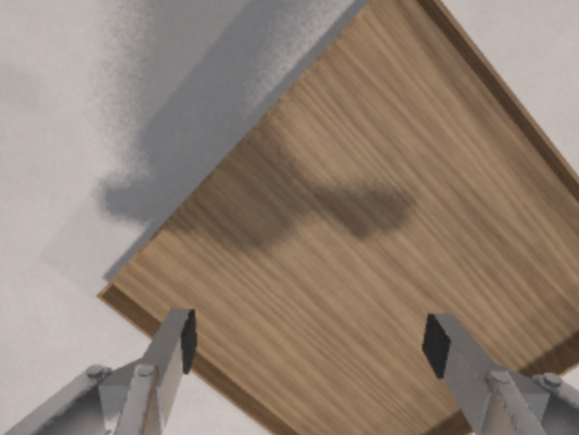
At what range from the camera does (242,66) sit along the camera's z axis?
22.7 cm

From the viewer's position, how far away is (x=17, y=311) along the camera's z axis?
26.8 cm

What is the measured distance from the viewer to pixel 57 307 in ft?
0.877

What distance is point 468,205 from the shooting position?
0.246m

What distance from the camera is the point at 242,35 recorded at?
22.3 cm

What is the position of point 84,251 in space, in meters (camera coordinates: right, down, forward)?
(-0.130, 0.022, 0.256)

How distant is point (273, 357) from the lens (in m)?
0.275

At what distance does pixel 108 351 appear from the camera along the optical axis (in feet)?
0.910

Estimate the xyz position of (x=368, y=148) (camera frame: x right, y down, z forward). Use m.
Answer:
(0.043, -0.037, 0.237)

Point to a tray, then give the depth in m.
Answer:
[384,245], 0.253 m

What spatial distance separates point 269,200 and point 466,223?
0.116 metres

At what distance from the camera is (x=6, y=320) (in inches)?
10.63
